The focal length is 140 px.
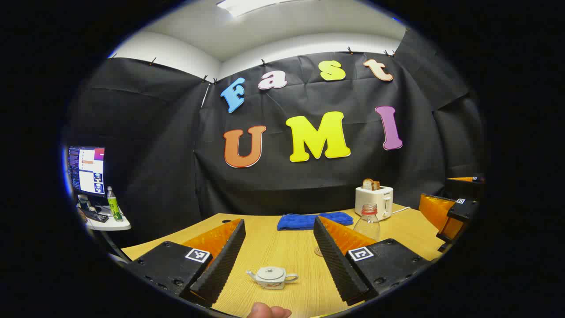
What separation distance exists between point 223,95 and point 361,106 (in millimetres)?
1090

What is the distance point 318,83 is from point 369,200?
86.7cm

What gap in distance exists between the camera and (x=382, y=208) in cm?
43.2

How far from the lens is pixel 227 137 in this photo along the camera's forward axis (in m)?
0.94

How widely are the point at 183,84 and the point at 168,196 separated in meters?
1.10

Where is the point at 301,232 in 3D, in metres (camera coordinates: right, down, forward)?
(0.083, 0.328, 0.496)

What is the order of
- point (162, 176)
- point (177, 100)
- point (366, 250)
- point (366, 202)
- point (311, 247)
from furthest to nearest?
point (177, 100) → point (162, 176) → point (366, 202) → point (311, 247) → point (366, 250)

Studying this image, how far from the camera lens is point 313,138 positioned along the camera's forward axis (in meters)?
0.77

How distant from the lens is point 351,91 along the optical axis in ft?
2.40

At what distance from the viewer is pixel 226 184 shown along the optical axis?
33.38 inches

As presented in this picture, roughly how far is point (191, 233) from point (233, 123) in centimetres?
84.7

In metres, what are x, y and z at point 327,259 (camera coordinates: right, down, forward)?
(0.038, 0.092, 0.084)

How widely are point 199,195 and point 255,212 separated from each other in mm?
472

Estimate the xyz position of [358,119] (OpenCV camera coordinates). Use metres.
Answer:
(0.454, -0.279, 0.698)

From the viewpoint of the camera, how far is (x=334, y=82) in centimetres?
77.0

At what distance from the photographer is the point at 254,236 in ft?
1.59

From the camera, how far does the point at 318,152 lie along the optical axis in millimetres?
745

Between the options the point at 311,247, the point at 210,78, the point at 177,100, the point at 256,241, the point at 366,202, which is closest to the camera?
the point at 311,247

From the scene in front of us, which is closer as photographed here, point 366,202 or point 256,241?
point 256,241

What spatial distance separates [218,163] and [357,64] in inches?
53.30

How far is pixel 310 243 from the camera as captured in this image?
0.40m

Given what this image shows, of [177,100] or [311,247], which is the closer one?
[311,247]
